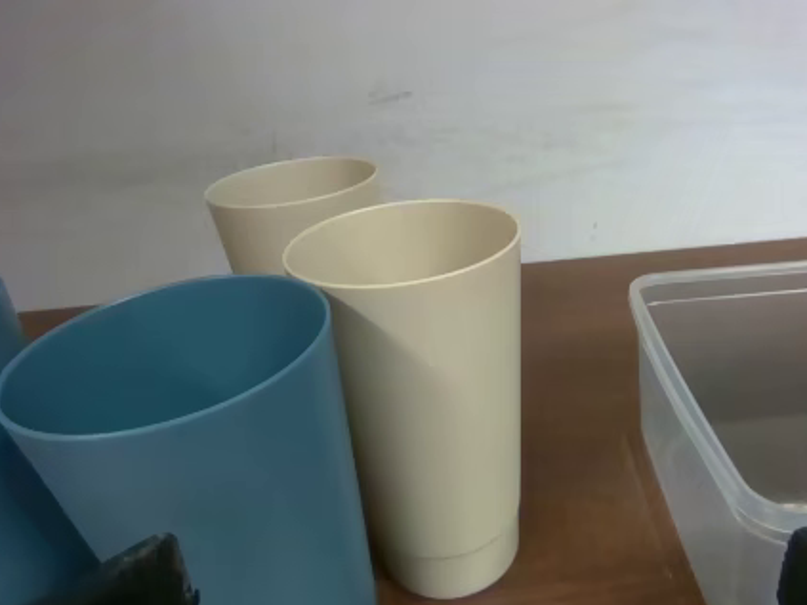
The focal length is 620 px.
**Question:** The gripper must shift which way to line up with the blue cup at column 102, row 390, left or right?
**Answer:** left

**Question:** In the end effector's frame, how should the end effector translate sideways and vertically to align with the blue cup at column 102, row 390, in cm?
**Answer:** 12.8 left; 3.0 down

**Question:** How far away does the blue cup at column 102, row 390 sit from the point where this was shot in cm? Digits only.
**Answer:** 20.2

